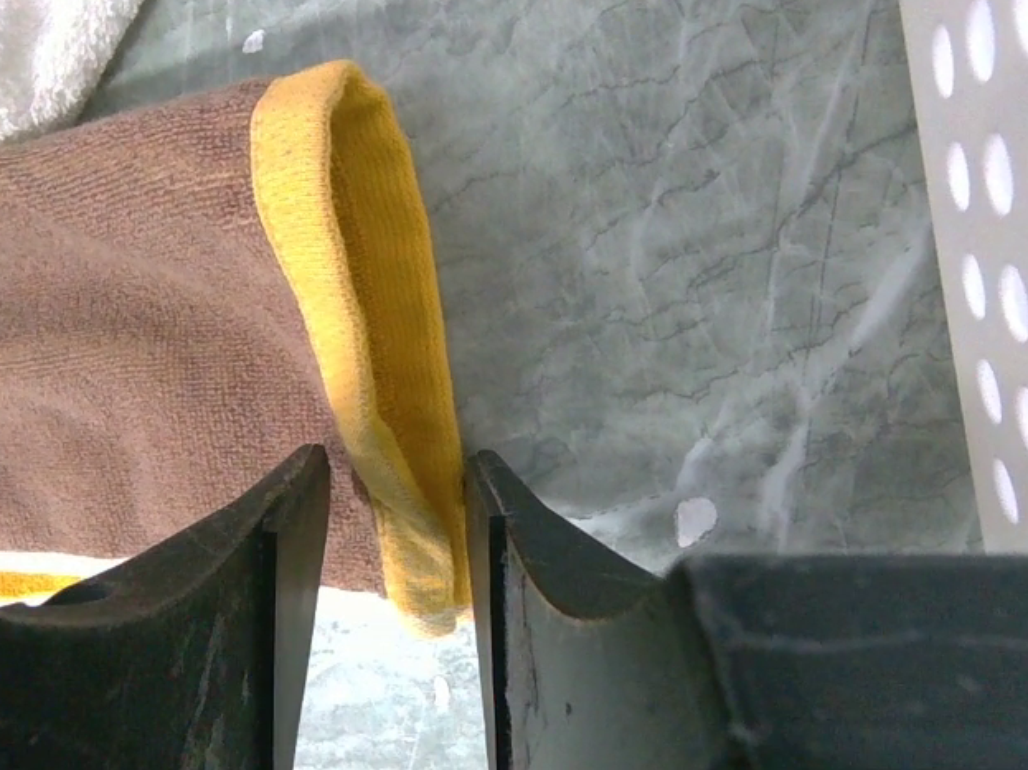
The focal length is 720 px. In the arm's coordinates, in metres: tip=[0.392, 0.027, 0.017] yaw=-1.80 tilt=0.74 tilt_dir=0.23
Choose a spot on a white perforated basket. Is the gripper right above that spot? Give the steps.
White perforated basket: pixel (1005, 38)
Where the gripper would land: (396, 463)
Error right in the picture: about 0.083 m
Error up in the picture: about 0.068 m
Picture right, in the arm's axes = (cos(yaw), sin(yaw)) = (cos(-1.80), sin(-1.80)) = (-0.227, -0.974)
Picture up, in the arm's axes = (-sin(yaw), cos(yaw)) = (0.974, -0.227)
Move = error right * picture right + error up * picture up = 0.083 * (-0.227, -0.974) + 0.068 * (0.974, -0.227) = (0.047, -0.096) m
New position = tip + move = (0.392, 0.027) + (0.047, -0.096) = (0.439, -0.069) m
Distance to move = sqrt(0.047^2 + (-0.096)^2) = 0.107 m
Lined up (within 0.02 m)? 0.107 >= 0.02, so no
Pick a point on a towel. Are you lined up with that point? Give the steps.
Towel: pixel (33, 348)
Where the gripper would land: (396, 463)
Error right in the picture: about -0.096 m
Error up in the picture: about 0.019 m
Picture right, in the arm's axes = (cos(yaw), sin(yaw)) = (cos(-1.80), sin(-1.80)) = (-0.227, -0.974)
Picture up, in the arm's axes = (-sin(yaw), cos(yaw)) = (0.974, -0.227)
Move = error right * picture right + error up * picture up = -0.096 * (-0.227, -0.974) + 0.019 * (0.974, -0.227) = (0.040, 0.089) m
New position = tip + move = (0.392, 0.027) + (0.040, 0.089) = (0.432, 0.116) m
Distance to move = sqrt(0.040^2 + 0.089^2) = 0.098 m
Lined up (within 0.02 m)? 0.098 >= 0.02, so no
